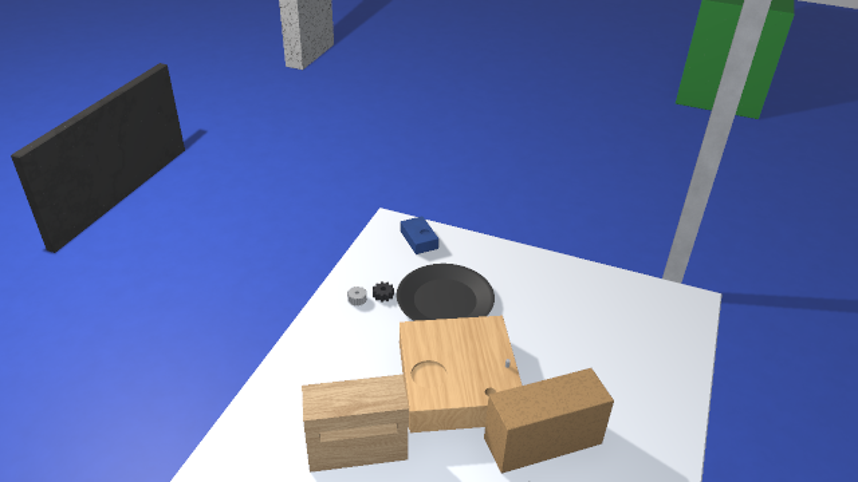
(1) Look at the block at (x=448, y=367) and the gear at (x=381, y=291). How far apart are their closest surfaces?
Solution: Roughly 99 mm
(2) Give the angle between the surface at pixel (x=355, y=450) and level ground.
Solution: Roughly 90°
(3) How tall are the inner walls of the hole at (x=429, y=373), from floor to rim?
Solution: Roughly 5 mm
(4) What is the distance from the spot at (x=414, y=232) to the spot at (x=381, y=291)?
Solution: Roughly 163 mm
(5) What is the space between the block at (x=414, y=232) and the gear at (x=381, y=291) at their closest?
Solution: Roughly 105 mm
